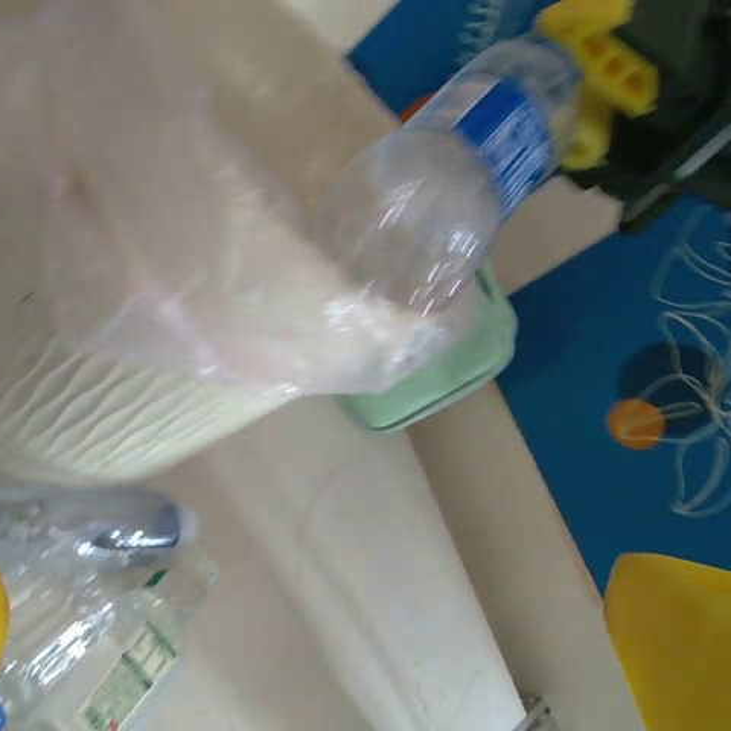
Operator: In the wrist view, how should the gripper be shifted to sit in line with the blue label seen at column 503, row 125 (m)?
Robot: Right 0.072 meters, up 0.057 meters.
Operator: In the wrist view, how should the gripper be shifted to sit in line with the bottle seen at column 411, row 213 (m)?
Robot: Right 0.040 meters, up 0.027 meters.
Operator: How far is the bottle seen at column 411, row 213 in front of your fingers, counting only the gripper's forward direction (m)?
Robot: 0.151 meters.
